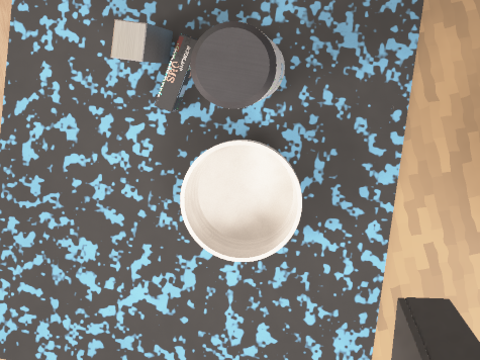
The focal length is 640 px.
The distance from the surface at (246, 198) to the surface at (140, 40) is 6.3 inches.
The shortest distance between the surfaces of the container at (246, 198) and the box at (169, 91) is 1.6 inches.
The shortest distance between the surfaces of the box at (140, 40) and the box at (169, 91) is 0.2 inches.
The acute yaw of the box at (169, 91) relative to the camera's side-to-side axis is 69 deg.
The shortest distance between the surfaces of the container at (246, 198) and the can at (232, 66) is 1.1 inches.
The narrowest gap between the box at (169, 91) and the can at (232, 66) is 0.7 inches.
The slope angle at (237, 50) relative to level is 0 deg.
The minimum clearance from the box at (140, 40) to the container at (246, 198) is 3.0 inches.
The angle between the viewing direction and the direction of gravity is 11 deg.
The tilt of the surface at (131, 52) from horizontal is 0 deg.
